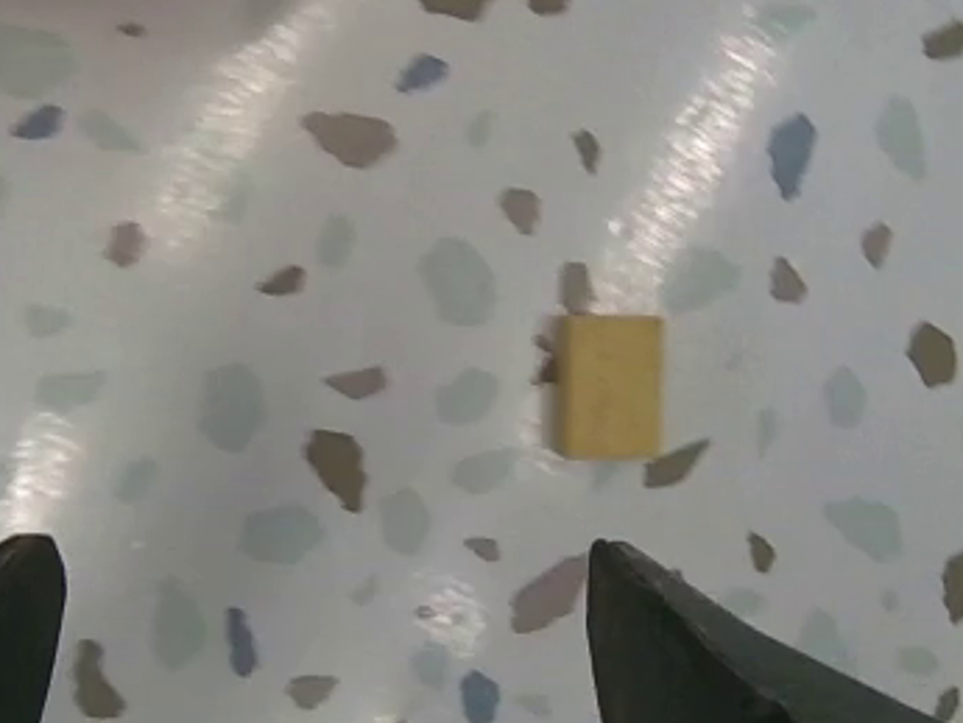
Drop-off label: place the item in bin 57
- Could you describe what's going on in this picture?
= A yellow rectangular block rests on a pale, speckled surface with streaks of reflected light. Two dark gripper fingers reach in from the bottom of the view, and they aren't holding the block.
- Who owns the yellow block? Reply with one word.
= Unknown
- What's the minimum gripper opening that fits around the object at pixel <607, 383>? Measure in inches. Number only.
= 1.0
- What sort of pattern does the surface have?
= It has a terrazzo-like pattern of scattered brown, blue and pale green flecks on a whitish background.
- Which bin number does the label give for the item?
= The label says the item goes in bin 57.
